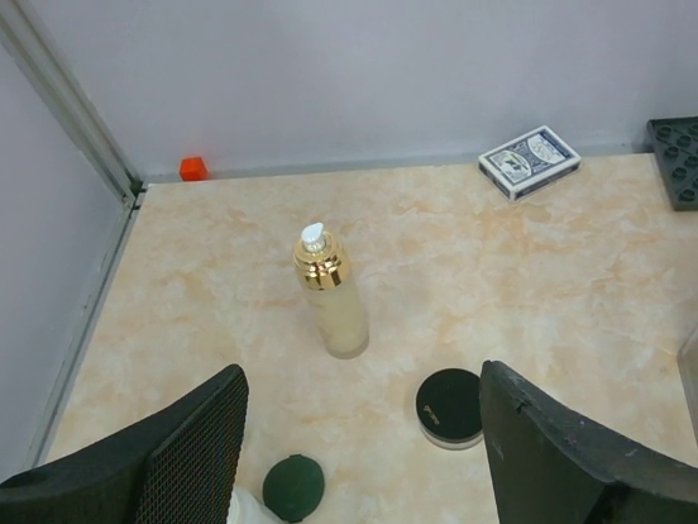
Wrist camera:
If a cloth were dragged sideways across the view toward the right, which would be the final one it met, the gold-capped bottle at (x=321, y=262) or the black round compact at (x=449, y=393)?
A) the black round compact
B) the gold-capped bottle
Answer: A
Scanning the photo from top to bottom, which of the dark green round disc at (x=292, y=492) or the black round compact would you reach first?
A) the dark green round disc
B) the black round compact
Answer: B
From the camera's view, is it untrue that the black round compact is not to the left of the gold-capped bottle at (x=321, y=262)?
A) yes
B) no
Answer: B
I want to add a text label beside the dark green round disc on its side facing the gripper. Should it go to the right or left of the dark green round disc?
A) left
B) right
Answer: B
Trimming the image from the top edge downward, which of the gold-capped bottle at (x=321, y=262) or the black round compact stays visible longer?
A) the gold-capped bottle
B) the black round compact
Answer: B
